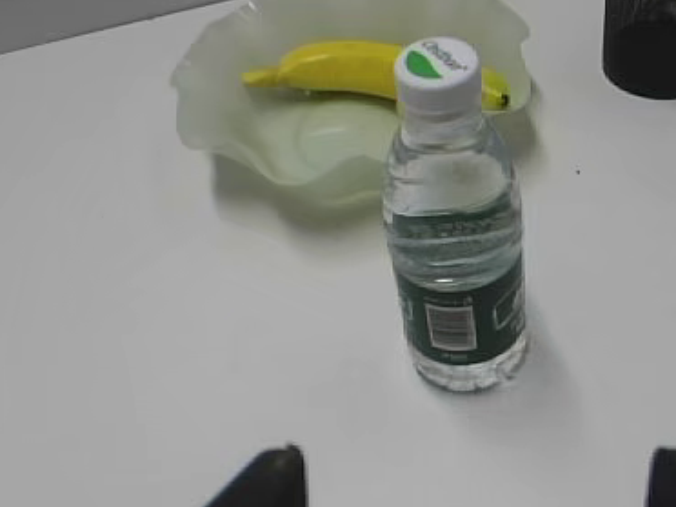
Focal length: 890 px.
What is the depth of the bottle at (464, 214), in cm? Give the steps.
Actual size ≈ 5.4 cm
Edges: (384, 218), (520, 212)
Size in the image = sqrt((520 - 384)^2 + (218 - 212)^2) = 136 px
Depth = focal length * actual size / size in the image = 890 * 5.4 / 136 = 35.3 cm
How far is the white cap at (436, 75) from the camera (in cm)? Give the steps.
Actual size ≈ 3.0 cm
Edges: (395, 75), (480, 75)
Size in the image = 480 - 395 = 85 px
Depth = focal length * actual size / size in the image = 890 * 3.0 / 85 = 31.4 cm
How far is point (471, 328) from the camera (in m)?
0.383
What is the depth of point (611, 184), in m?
0.515
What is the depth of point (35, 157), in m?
0.578
